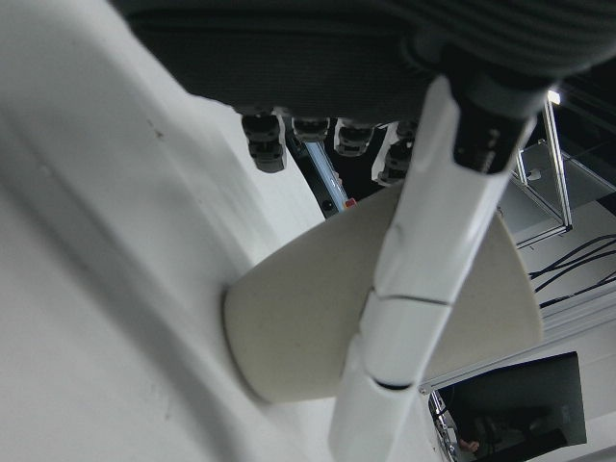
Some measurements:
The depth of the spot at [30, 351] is 9 centimetres.
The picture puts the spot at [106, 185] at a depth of 14 centimetres.
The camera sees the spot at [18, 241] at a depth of 10 centimetres.
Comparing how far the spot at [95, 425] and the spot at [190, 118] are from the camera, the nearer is the spot at [95, 425].
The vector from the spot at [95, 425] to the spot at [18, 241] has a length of 4 centimetres.
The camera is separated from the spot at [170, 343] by 14 centimetres.
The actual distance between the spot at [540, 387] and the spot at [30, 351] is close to 120 centimetres.
